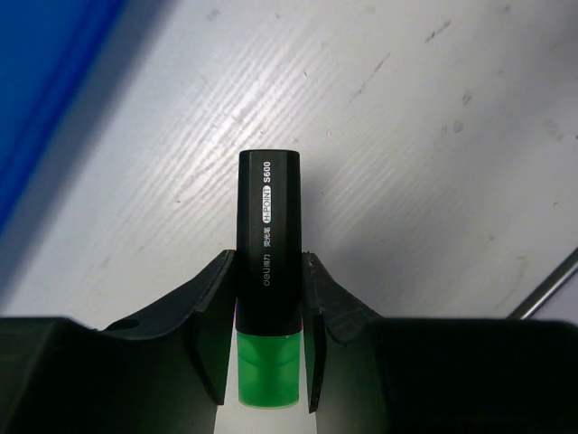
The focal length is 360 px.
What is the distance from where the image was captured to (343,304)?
0.090 metres

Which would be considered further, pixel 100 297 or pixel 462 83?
pixel 100 297

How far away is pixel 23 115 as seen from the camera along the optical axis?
18.6 cm

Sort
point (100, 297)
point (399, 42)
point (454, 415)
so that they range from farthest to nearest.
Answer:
point (100, 297), point (399, 42), point (454, 415)

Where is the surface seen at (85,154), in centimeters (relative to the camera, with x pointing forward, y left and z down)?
(21.2, 11.9, -4.0)

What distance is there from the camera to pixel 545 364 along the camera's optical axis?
0.103 ft

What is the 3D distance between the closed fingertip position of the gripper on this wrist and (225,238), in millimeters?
71

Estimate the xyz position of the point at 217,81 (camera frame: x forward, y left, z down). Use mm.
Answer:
(202, 37, -79)

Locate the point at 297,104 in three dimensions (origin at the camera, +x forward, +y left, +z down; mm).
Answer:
(201, -9, -66)

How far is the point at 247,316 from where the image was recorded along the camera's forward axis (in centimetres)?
13.4

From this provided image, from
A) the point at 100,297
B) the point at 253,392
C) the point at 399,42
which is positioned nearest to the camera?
the point at 253,392

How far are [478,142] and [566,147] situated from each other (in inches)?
1.92

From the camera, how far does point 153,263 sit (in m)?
0.218

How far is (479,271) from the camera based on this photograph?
20.8cm

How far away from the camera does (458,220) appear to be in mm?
204

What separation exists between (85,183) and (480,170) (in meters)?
0.233

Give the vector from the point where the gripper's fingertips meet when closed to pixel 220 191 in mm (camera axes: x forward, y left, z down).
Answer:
(61, 31, -34)

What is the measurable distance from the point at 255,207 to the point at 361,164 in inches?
3.65

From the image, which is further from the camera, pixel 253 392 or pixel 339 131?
pixel 339 131

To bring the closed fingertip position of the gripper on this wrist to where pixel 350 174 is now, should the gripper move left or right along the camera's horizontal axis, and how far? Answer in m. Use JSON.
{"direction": "right", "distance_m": 0.045}

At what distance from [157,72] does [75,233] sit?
0.110 meters

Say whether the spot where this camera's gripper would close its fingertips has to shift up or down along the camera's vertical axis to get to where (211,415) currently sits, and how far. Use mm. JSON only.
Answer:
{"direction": "down", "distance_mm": 29}

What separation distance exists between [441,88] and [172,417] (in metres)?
0.203

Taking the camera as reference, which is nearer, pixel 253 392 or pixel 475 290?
pixel 253 392

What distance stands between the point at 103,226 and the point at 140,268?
3.4cm

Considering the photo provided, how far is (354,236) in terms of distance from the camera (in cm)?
20.9

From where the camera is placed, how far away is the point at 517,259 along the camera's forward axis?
0.674ft
